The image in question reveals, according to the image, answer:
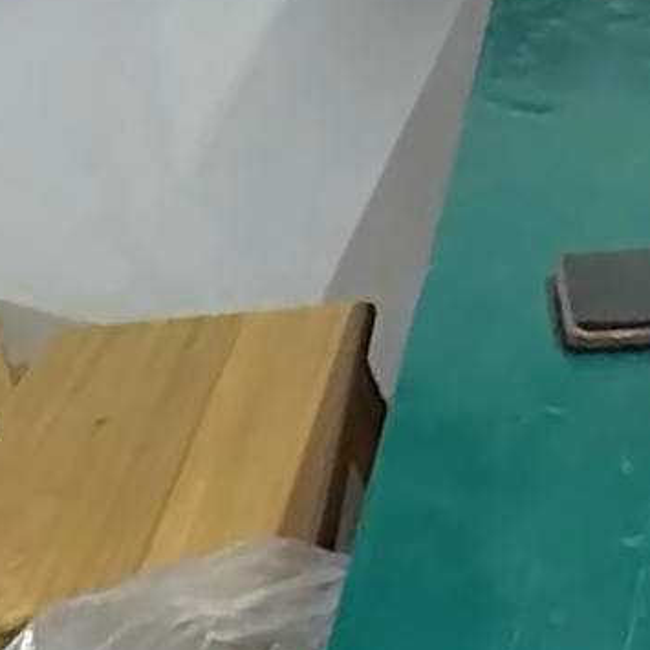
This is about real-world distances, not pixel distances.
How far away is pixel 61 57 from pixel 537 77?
85.1 centimetres

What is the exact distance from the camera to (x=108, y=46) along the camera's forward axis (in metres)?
1.580

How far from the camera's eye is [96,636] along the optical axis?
630 mm

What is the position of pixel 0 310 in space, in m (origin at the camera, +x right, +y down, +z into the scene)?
(-0.414, -0.020, 1.755)

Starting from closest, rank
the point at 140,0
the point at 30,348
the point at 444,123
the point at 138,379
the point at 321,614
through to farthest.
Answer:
1. the point at 321,614
2. the point at 138,379
3. the point at 444,123
4. the point at 140,0
5. the point at 30,348

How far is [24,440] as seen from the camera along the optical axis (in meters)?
0.968

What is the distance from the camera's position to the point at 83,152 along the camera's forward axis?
1670 mm

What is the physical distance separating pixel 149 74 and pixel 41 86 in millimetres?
144

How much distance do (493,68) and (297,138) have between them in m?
0.631

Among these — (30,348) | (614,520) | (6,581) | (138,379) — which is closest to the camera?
(614,520)

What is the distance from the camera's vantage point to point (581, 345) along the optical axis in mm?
549

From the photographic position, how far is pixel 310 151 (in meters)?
1.545

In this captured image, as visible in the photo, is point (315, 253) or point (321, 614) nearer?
point (321, 614)

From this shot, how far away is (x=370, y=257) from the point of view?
1572mm

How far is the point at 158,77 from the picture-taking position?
1584 millimetres

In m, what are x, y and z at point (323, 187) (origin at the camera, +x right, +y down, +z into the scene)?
(-0.002, -0.161, 1.564)

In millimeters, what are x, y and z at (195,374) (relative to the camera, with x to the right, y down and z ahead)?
(-95, 36, 994)

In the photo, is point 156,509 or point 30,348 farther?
point 30,348

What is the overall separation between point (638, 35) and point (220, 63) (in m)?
0.738

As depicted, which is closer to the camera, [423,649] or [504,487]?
[423,649]

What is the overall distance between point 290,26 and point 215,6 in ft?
0.311

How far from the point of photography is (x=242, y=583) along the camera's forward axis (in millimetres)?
695

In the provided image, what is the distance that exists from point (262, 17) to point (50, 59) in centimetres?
29.7
